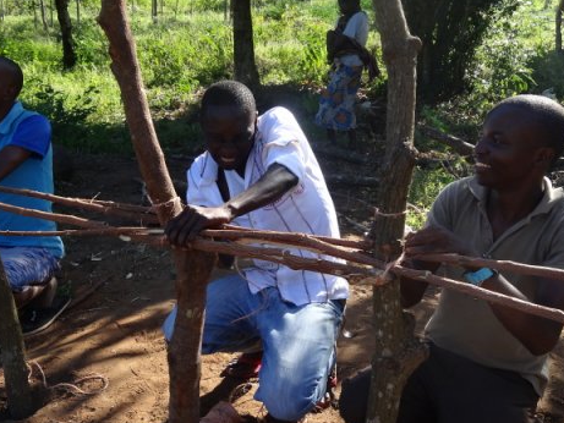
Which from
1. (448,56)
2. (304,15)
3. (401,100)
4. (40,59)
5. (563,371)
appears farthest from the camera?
(304,15)

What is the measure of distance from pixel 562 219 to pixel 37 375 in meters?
2.24

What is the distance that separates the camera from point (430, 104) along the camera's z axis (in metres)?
9.18

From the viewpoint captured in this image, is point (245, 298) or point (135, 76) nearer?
point (135, 76)

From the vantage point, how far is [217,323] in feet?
9.18

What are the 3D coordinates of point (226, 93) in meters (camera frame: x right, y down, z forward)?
(-0.20, -0.42, 2.54)

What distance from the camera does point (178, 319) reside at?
2239mm

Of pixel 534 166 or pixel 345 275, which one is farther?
pixel 534 166

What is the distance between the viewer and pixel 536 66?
10.9 metres

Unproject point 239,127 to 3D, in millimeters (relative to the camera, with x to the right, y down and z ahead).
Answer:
(-155, -302, 2553)

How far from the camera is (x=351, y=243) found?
1955 millimetres

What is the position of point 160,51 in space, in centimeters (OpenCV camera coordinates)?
(-203, -267, 1183)

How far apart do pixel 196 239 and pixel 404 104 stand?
672 millimetres

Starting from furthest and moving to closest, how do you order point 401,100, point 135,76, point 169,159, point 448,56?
point 448,56
point 169,159
point 135,76
point 401,100

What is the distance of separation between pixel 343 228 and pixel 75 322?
211 centimetres

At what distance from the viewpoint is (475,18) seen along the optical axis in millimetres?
9392

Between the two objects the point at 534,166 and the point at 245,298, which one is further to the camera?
the point at 245,298

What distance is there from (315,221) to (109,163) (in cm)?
437

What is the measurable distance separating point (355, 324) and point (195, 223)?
71.0 inches

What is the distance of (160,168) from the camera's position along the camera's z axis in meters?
2.14

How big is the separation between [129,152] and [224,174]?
14.9 feet

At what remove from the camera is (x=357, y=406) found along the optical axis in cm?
234

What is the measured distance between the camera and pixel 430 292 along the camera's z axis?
4.02m
